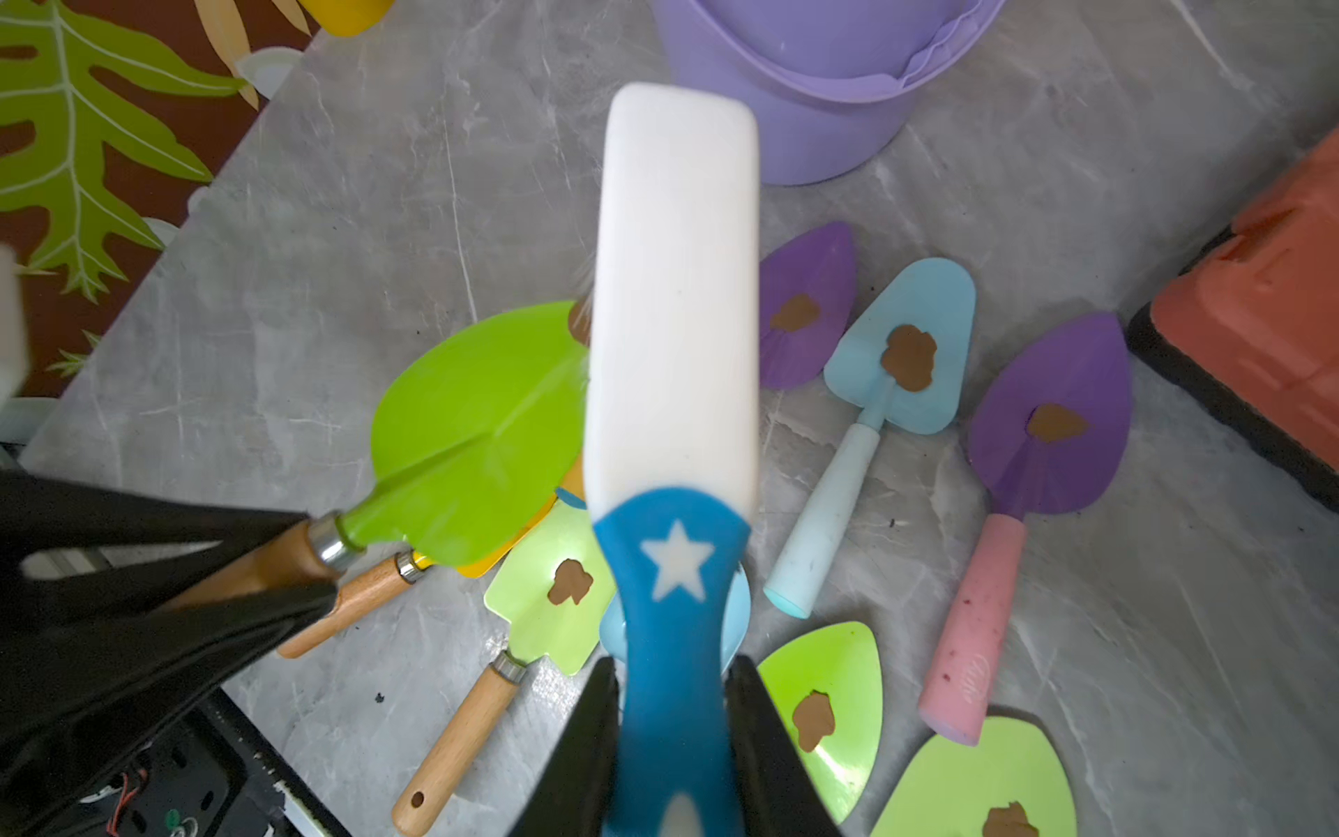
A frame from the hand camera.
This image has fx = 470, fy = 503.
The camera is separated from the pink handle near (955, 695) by 21 centimeters.
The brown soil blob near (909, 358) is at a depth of 27 centimeters.
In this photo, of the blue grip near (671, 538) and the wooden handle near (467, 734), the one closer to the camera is the blue grip.
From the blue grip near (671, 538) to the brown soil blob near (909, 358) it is 24 centimeters.
